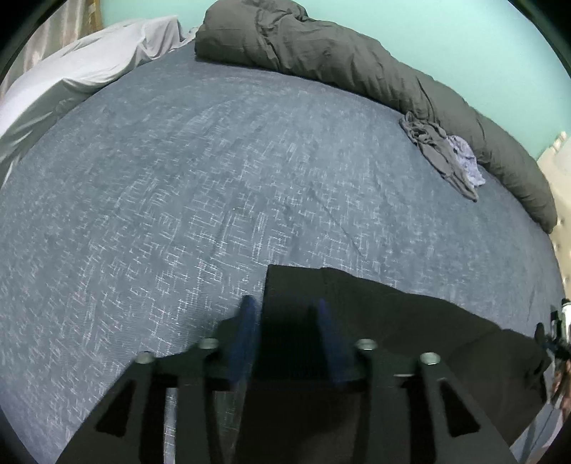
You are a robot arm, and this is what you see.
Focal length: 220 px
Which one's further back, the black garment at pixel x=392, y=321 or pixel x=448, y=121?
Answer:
pixel x=448, y=121
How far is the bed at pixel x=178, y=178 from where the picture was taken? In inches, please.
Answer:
roughly 8.8 inches
